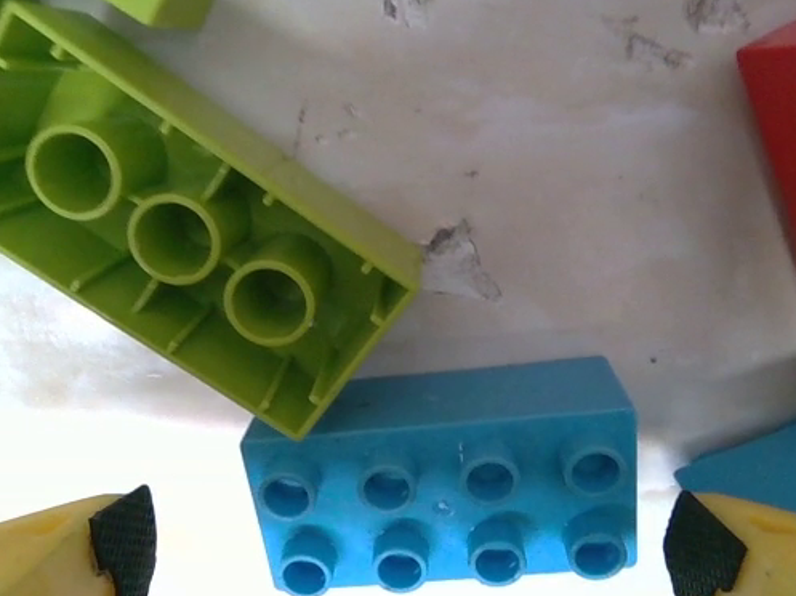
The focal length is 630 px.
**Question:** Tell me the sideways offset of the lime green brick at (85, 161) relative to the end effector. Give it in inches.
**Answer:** 1.9 inches to the left.

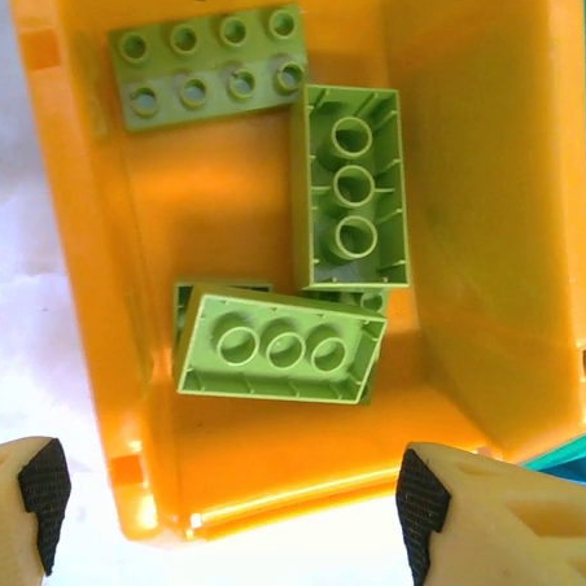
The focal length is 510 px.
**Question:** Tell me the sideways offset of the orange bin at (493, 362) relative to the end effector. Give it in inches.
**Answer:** 3.1 inches to the right.

